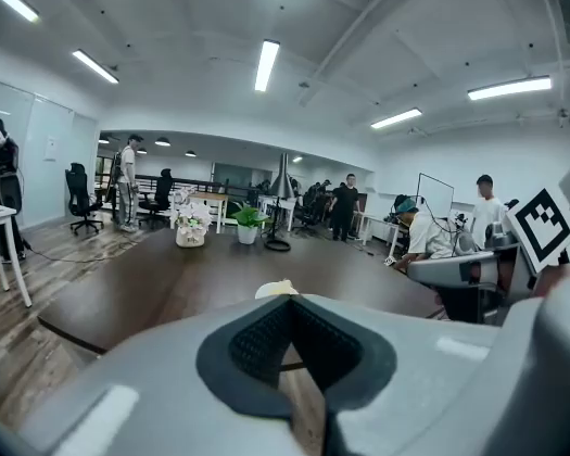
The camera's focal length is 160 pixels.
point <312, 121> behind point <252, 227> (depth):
2.9 m
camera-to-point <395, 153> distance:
3.9 m
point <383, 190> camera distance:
4.3 m
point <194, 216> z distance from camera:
0.6 m
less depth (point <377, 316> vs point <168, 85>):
point <377, 316>
